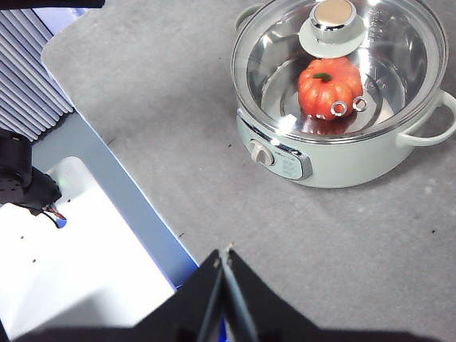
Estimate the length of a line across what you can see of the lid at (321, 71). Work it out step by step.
Real size ≈ 23.4 cm
Edges: (232, 71), (443, 71)
Size in the image = 443 - 232 = 211 px
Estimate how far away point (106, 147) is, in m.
0.617
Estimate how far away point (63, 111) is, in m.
1.423
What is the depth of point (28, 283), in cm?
53.9
